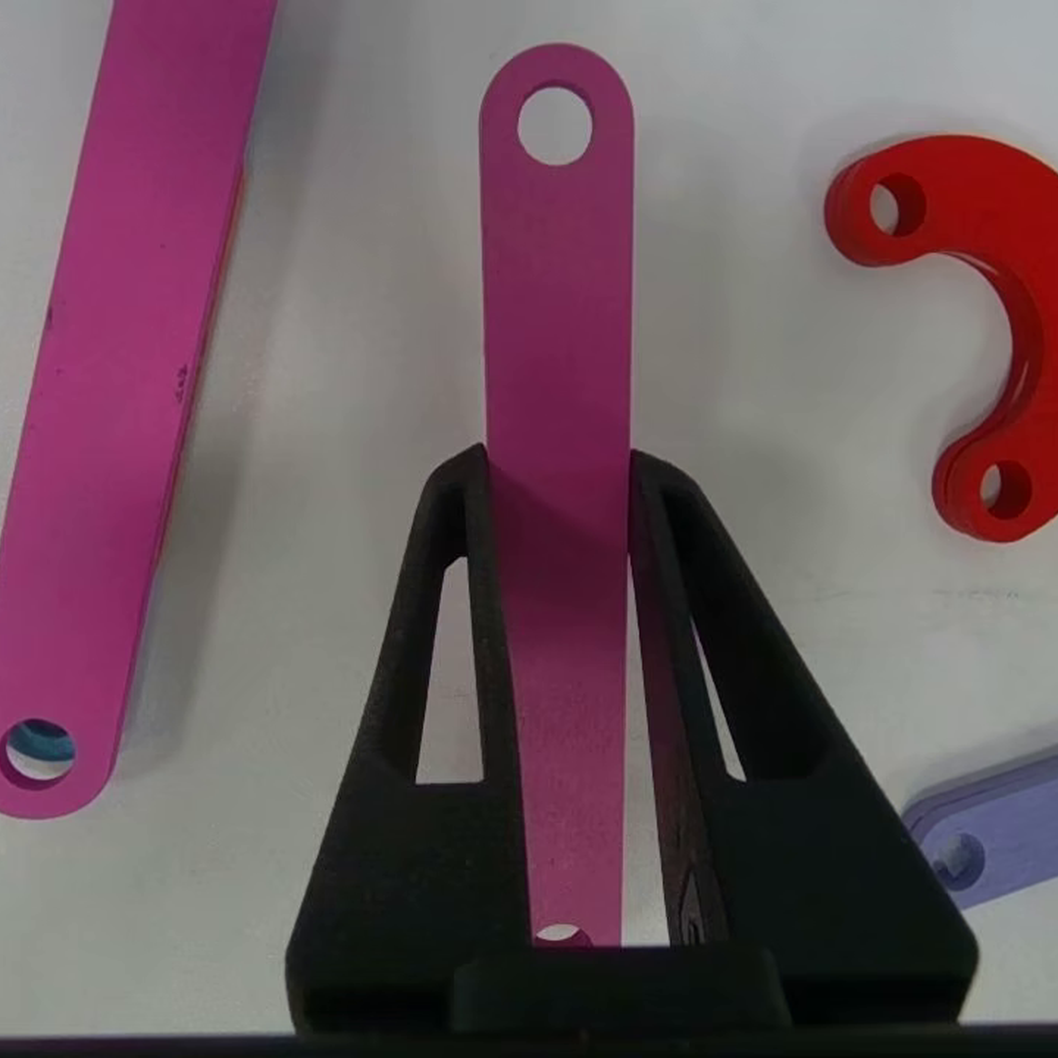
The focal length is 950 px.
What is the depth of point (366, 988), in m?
0.064
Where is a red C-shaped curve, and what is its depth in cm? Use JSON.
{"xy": [994, 210], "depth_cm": 15.4}
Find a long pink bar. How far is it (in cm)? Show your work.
Position in the image: (184, 49)
Opposite edges: (32, 384), (188, 417)
Size in pixels = sqrt((188 - 32)^2 + (417 - 384)^2) = 159 px
Physical size ≈ 2.0 cm
Distance from the camera = focal length * physical size / size in pixels = 950 * 2.0 / 159 = 11.9 cm
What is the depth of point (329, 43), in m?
0.142
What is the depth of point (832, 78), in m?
0.159
